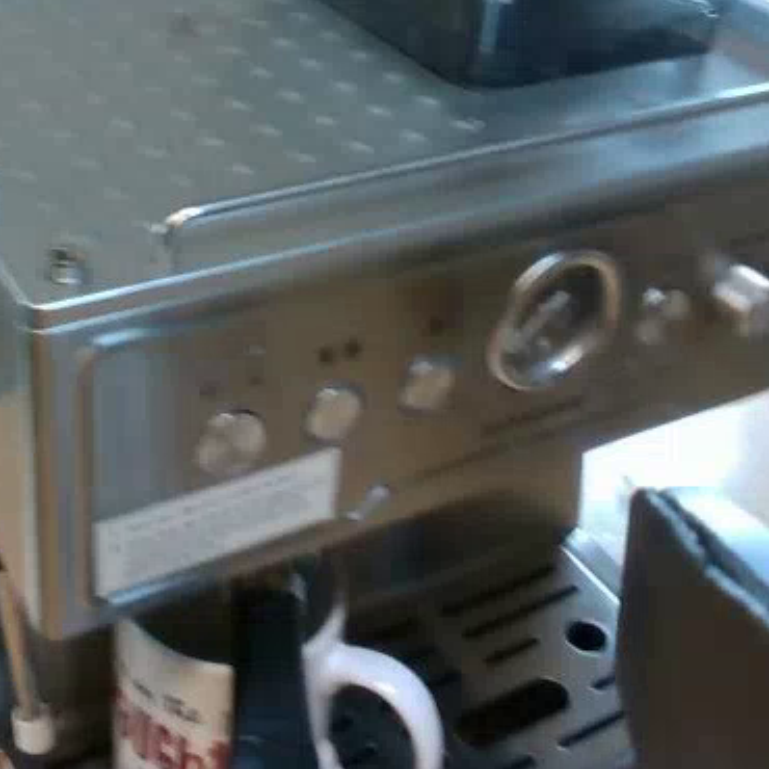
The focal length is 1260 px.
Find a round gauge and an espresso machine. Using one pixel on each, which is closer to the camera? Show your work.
Round gauge: at (566, 306), depth ≈ 35.4 cm
Espresso machine: at (275, 223), depth ≈ 29.3 cm
Comparison: 29.3 < 35.4
Closer to the camera: espresso machine
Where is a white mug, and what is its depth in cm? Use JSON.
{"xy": [173, 693], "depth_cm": 41.5}
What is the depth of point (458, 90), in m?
0.375
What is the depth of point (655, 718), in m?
0.113
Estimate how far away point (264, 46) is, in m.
0.396
